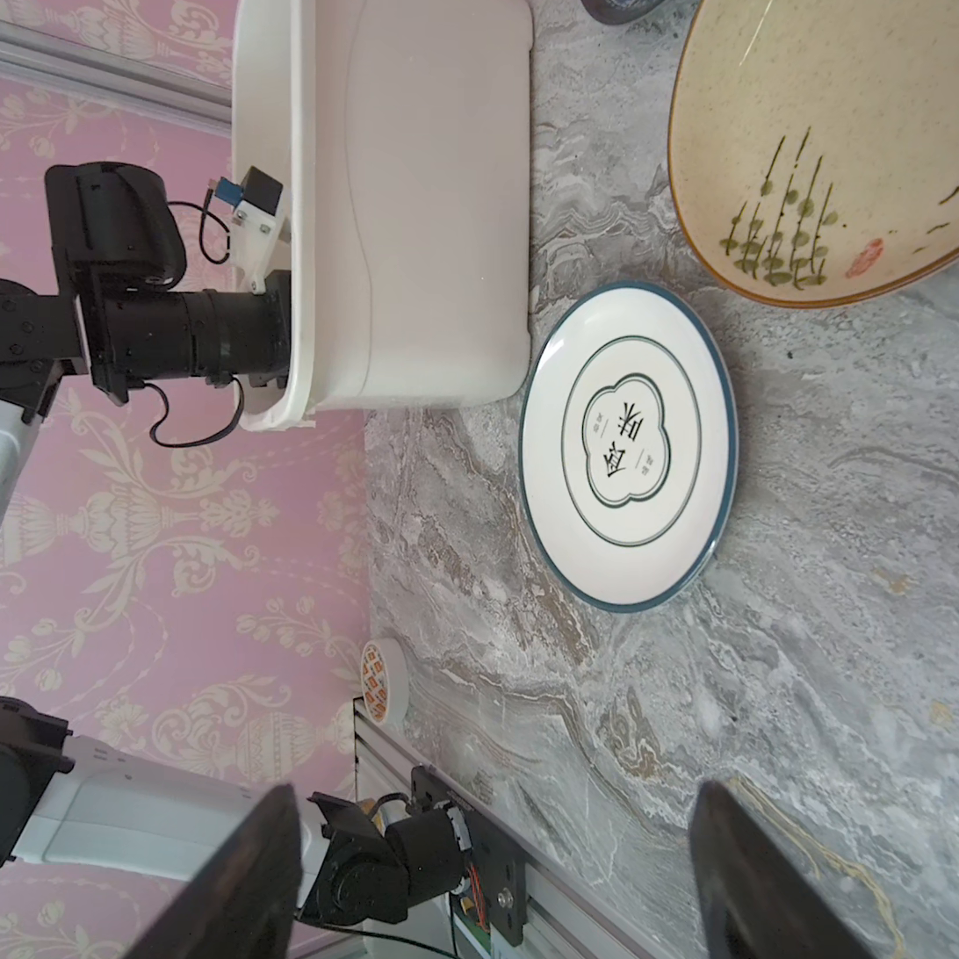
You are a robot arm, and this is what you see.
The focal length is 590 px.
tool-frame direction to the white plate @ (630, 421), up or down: down
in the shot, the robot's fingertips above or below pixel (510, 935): above
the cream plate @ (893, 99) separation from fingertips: 11.1 in
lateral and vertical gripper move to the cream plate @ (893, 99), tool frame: right 6.2 in, up 4.3 in
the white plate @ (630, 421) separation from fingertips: 11.2 in
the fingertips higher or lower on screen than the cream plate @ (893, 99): lower
